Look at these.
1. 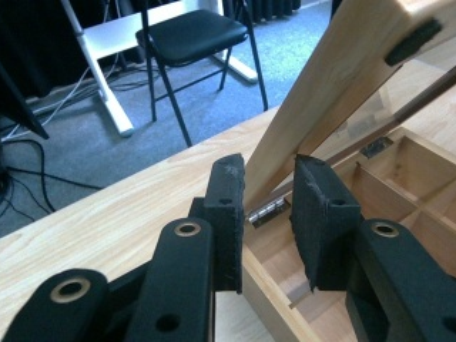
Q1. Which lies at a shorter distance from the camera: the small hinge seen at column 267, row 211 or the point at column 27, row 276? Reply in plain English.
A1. The small hinge seen at column 267, row 211 is closer to the camera.

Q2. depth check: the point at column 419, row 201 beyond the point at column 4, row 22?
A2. no

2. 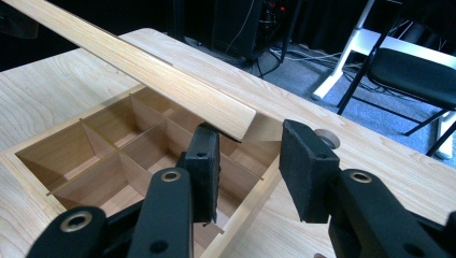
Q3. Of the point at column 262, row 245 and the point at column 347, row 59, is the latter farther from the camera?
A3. yes

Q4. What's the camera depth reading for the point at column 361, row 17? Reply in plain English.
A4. The camera is 1.44 m from the point at column 361, row 17.

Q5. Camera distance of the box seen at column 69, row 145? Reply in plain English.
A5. 0.28 m from the camera.

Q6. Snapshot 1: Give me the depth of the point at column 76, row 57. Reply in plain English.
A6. 1.86 m or so.

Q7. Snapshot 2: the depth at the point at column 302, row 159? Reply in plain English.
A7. Maybe 0.08 m.

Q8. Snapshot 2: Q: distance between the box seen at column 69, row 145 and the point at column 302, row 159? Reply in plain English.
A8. 0.29 m

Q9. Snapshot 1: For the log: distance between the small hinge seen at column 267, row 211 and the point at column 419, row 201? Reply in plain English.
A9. Estimated: 0.19 m.

